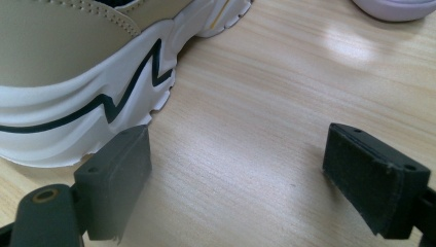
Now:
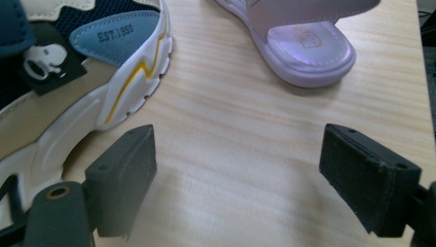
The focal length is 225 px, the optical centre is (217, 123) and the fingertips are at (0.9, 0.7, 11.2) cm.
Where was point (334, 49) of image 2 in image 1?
out of view
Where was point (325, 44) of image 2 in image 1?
out of view
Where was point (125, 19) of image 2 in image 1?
out of view
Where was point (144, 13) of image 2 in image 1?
out of view
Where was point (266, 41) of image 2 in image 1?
out of view
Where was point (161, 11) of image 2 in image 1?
out of view
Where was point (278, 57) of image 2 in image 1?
out of view
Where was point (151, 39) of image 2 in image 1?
out of view
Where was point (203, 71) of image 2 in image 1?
[288, 2]
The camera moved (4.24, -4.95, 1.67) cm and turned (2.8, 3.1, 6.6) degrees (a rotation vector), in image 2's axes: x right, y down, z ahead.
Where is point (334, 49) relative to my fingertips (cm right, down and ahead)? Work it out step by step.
Match in image 1: out of view, so can't triangulate
Depth ≈ 13.6 cm
Right of the camera = (x - centre x) * depth / focal length = (334 - 217) * 13.6 / 225 = 7.1 cm
Down from the camera = (y - centre y) * depth / focal length = (49 - 123) * 13.6 / 225 = -4.5 cm
Offset = (right, down, depth) - fingertips = (7.1, -4.5, 13.6) - (0.9, 0.7, 11.2) = (6.2, -5.2, 2.4) cm
Between the fingers? no
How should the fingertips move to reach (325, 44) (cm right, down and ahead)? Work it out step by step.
Match in image 1: out of view, so can't triangulate
Depth ≈ 13.9 cm
Right of the camera = (x - centre x) * depth / focal length = (325 - 217) * 13.9 / 225 = 6.7 cm
Down from the camera = (y - centre y) * depth / focal length = (44 - 123) * 13.9 / 225 = -4.9 cm
Offset = (right, down, depth) - fingertips = (6.7, -4.9, 13.9) - (0.9, 0.7, 11.2) = (5.8, -5.6, 2.7) cm
Between the fingers? no
